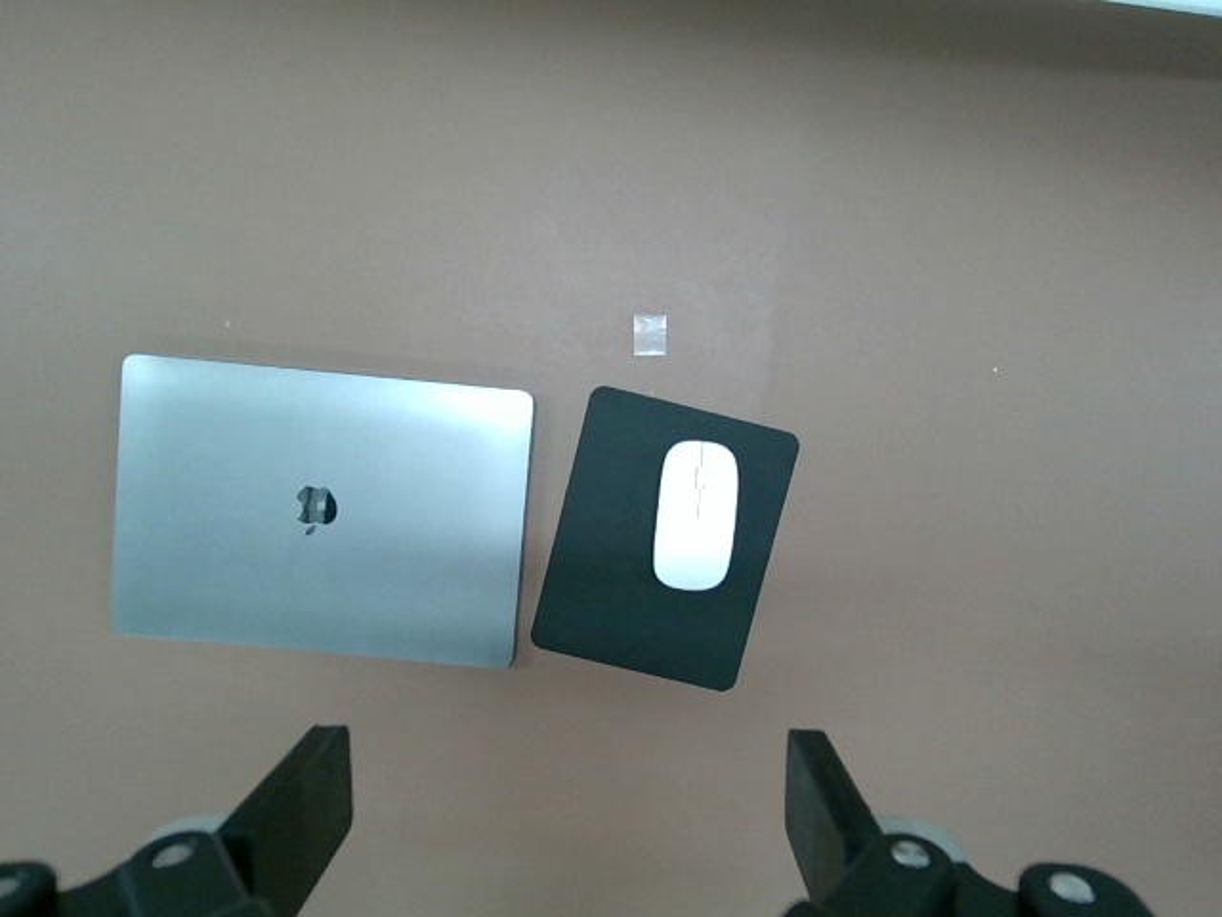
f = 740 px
In the real world, how wide is the white mouse located at column 697, row 495 (centimetres)?
about 6.1 cm
What distance is the white mouse located at column 697, row 495 from the camera at (centimetres)?
about 55.6 cm
Determine the length of the white mouse located at column 697, row 495. (in centimetres)
about 11.1 cm
